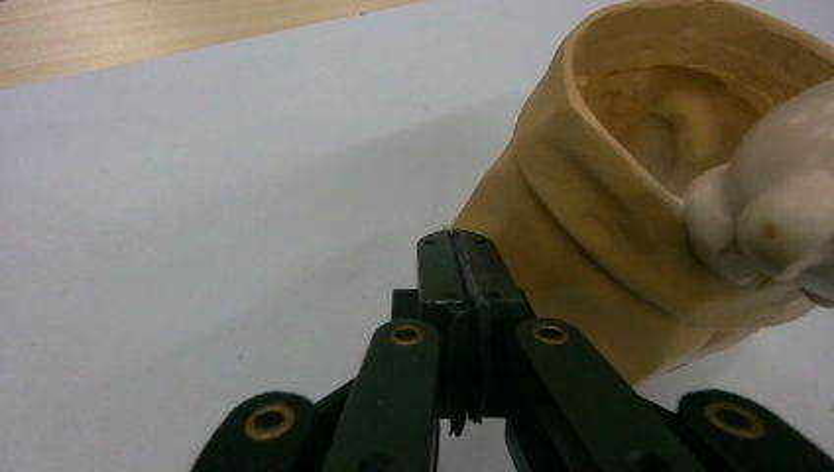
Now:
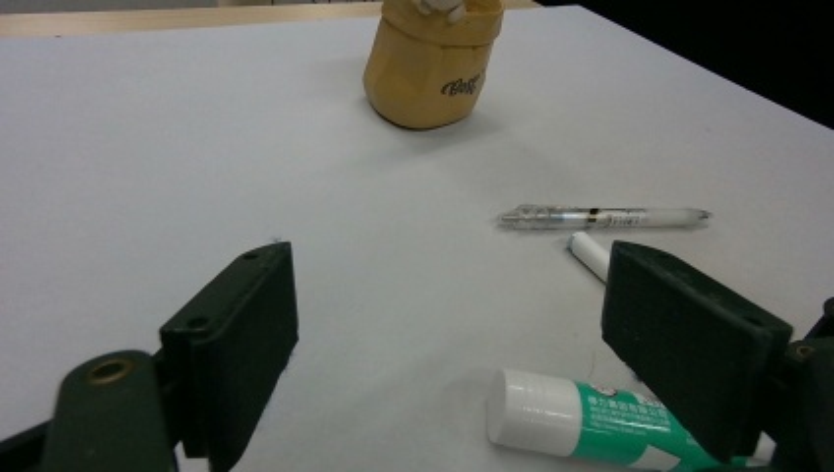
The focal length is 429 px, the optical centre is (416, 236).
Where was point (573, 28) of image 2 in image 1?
out of view
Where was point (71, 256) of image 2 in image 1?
out of view
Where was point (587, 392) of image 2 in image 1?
out of view
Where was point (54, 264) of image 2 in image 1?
out of view
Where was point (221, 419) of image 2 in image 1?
on the gripper
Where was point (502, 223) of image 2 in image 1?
out of view
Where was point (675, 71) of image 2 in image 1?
out of view
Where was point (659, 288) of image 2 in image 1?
on the gripper
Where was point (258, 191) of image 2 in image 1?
out of view
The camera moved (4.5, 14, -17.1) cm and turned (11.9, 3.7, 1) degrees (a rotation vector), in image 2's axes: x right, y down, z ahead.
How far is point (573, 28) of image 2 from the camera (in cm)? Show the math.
Match in image 1: out of view, so can't triangulate
Depth by eye ≈ 52.2 cm
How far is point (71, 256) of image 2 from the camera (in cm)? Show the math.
Match in image 1: out of view, so can't triangulate
Depth by eye ≈ 17.7 cm
